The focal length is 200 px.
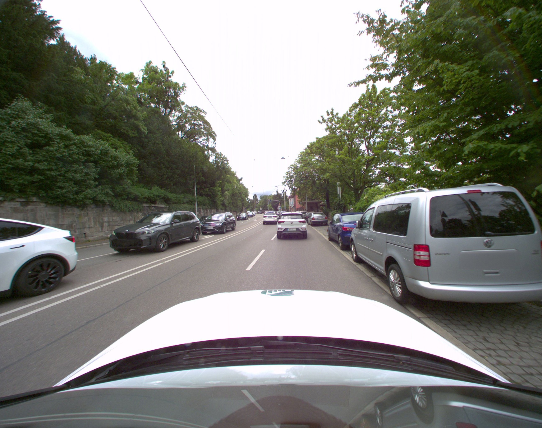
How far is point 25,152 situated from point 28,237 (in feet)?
27.7

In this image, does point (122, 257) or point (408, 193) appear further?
point (122, 257)

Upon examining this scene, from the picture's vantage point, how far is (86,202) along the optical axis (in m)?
11.4

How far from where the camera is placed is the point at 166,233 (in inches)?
349

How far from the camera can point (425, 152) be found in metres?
6.04

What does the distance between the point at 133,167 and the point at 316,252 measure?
14439 millimetres

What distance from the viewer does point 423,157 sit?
252 inches

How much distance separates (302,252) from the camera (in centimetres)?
771

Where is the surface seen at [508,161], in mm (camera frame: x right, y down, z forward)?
(5507, -1203, 4785)

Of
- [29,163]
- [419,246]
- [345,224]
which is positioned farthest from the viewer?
[29,163]

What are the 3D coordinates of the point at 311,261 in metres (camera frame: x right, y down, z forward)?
(1.14, 1.51, 6.37)

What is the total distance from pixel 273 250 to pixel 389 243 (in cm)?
530

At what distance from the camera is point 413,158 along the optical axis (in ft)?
21.0

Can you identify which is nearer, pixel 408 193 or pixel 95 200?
pixel 408 193

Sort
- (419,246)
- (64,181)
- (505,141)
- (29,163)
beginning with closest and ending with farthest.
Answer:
(419,246), (505,141), (29,163), (64,181)

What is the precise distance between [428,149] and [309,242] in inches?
237

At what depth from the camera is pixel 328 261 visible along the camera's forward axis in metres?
6.21

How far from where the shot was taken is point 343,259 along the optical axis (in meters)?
6.47

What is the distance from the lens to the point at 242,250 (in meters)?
8.20

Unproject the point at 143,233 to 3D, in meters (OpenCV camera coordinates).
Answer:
(-5.13, 0.80, 7.94)

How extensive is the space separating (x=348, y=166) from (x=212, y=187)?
936 inches

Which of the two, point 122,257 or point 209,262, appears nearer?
point 209,262

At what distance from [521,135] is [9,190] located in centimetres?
1843
